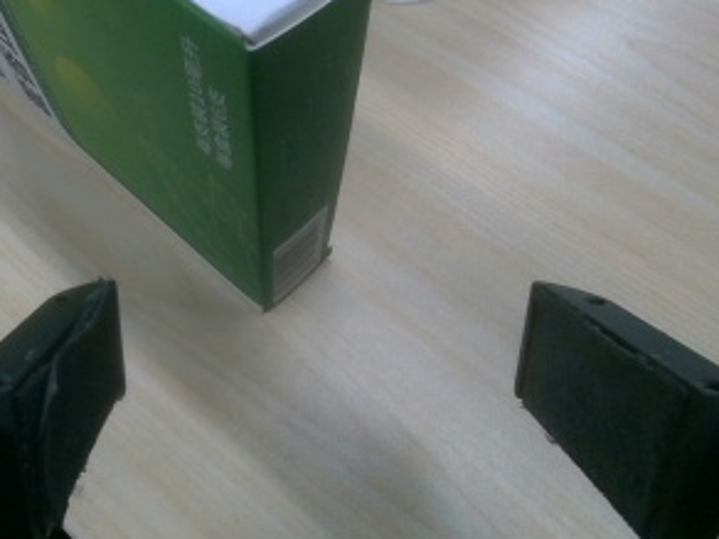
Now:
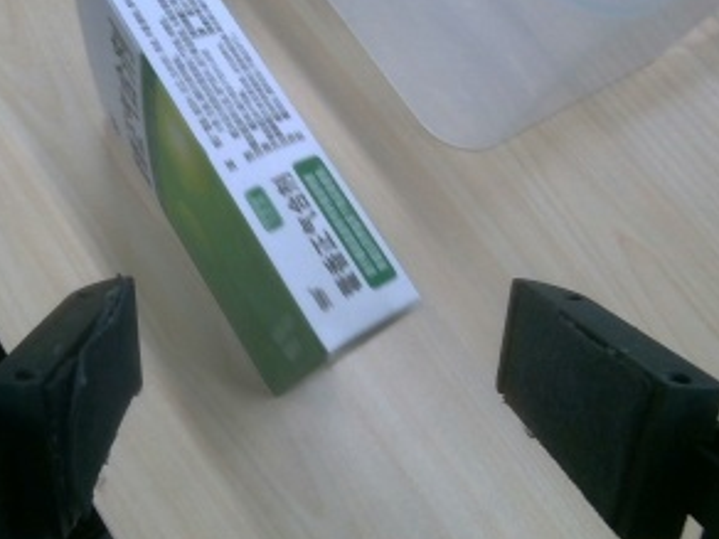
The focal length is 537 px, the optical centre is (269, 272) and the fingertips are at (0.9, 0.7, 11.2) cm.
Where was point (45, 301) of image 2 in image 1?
out of view
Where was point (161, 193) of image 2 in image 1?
[66, 124]
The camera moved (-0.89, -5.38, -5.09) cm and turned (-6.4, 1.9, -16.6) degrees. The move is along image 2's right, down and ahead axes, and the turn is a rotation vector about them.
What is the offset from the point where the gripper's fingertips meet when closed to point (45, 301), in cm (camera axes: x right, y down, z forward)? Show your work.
Match in image 1: out of view, so can't triangulate
Depth by eye ≈ 20.0 cm
Right of the camera = (x − centre x) × depth / focal length = (45 − 269) × 20.0 / 537 = -8.3 cm
Down from the camera = (y − centre y) × depth / focal length = (301 − 272) × 20.0 / 537 = 1.1 cm
From the fingertips = (right, down, depth) − fingertips = (-8.3, 1.1, 20.0) − (0.9, 0.7, 11.2) = (-9.2, 0.4, 8.8) cm
Between the fingers? no
